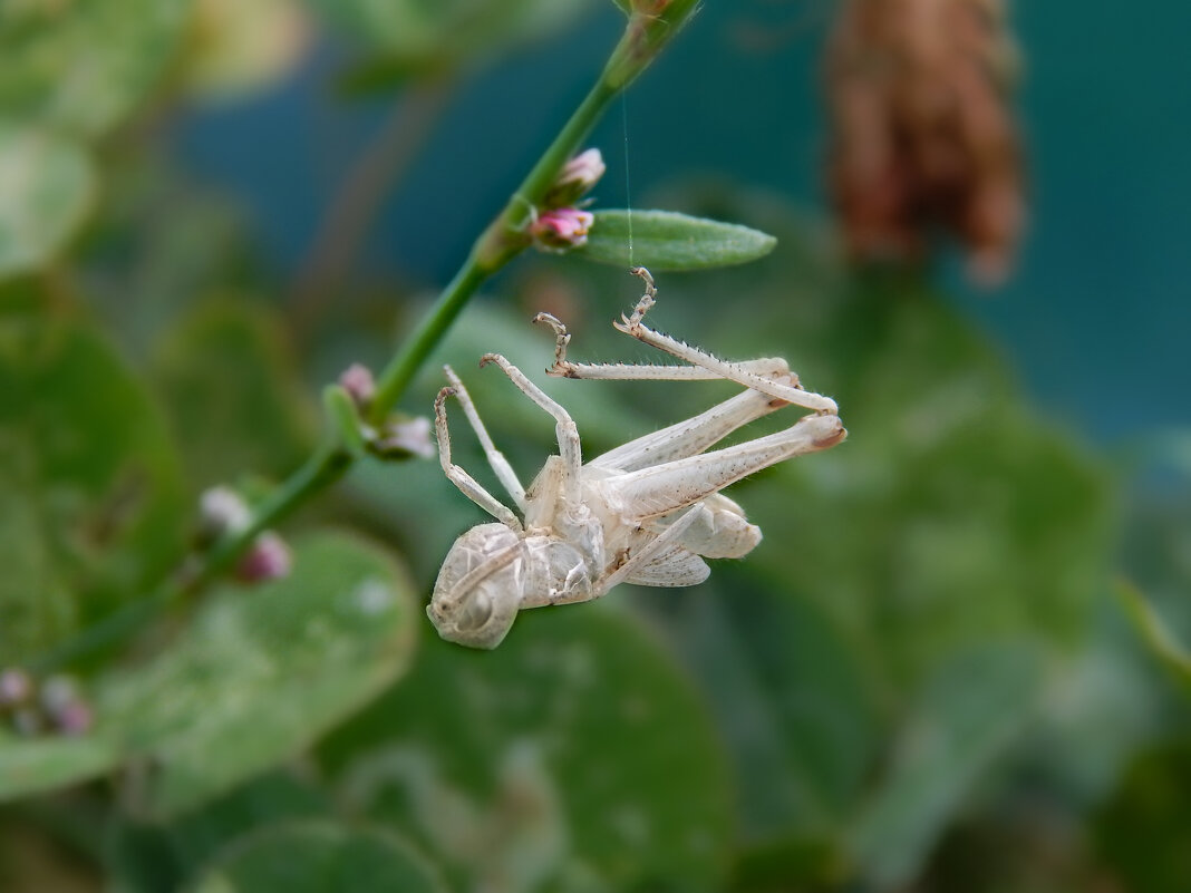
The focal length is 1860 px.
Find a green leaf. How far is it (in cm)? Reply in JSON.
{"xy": [261, 675], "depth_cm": 10.6}
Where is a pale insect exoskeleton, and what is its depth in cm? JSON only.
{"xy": [616, 489], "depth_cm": 9.2}
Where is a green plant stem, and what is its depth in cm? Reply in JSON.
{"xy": [391, 372], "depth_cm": 8.4}
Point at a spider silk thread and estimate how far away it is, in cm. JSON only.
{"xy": [627, 172], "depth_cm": 8.5}
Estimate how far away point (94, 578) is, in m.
0.118
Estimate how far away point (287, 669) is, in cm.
10.5
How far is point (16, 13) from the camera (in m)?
0.139
